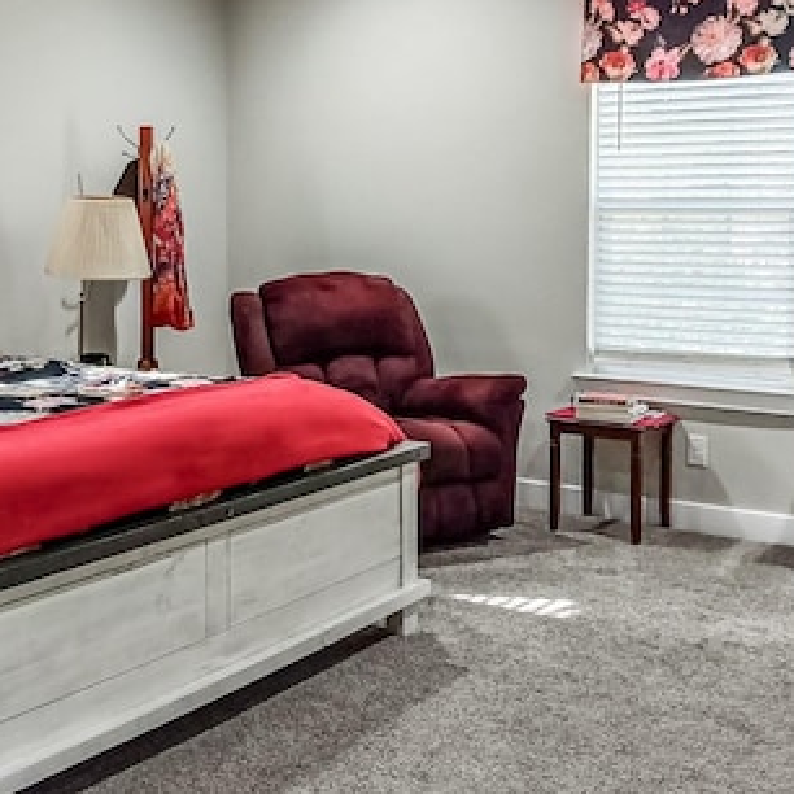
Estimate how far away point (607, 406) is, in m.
5.113
